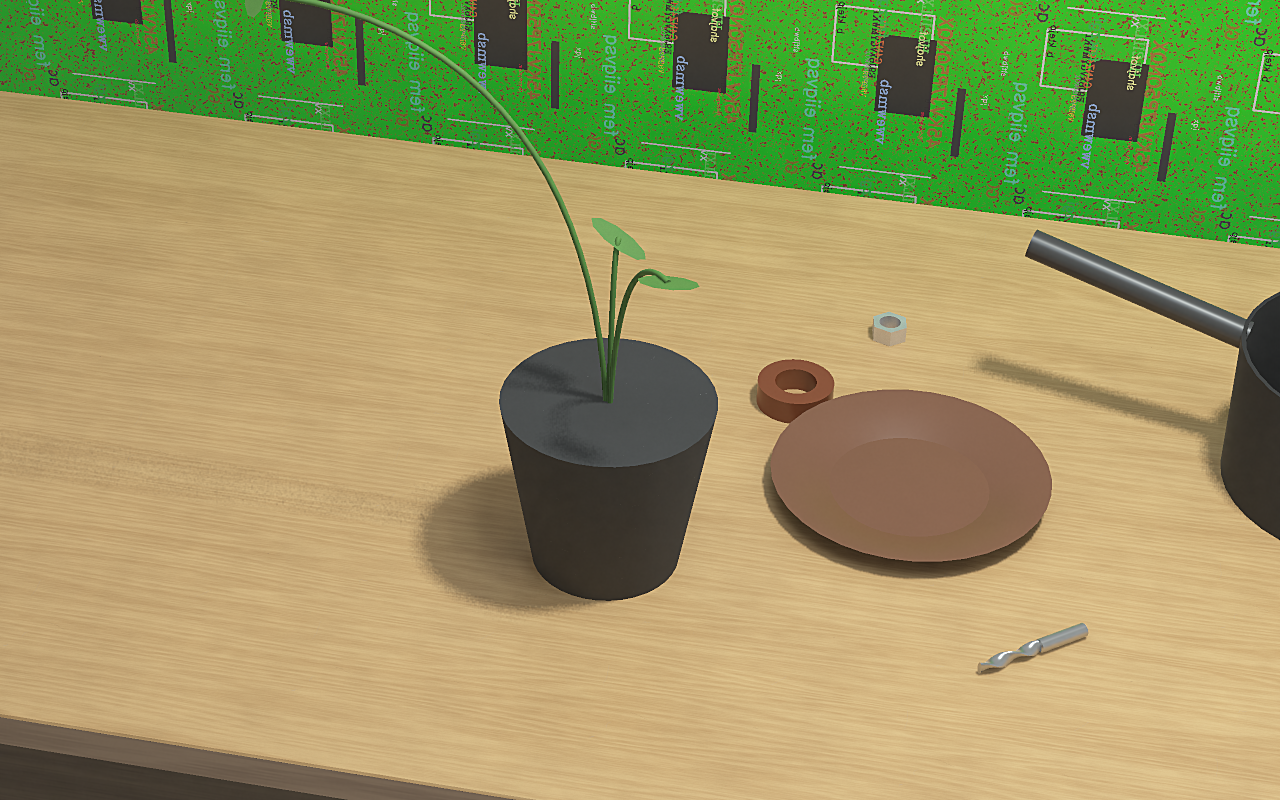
<question>distance the plate at (911, 475) and the spot at (456, 699)
Answer in a sentence.</question>
<answer>The real-world distance between the plate at (911, 475) and the spot at (456, 699) is approximately 0.4 m.</answer>
<question>Find the distance between the plate at (911, 475) and the camera. Answer in a sentence.</question>
<answer>The distance between the lens and the plate at (911, 475) is 1.9 m.</answer>
<question>Checking: how far is the nut at (889, 329) from the spot at (807, 493)? Answer in a sentence.</question>
<answer>The actual distance between the nut at (889, 329) and the spot at (807, 493) is close to 0.2 m.</answer>
<question>Please identify which of the spot at (760, 122) and the spot at (807, 493) is nearest the camera. Answer in a sentence.</question>
<answer>Depth-wise, of the spot at (760, 122) and the spot at (807, 493), the nearer is the spot at (807, 493).</answer>
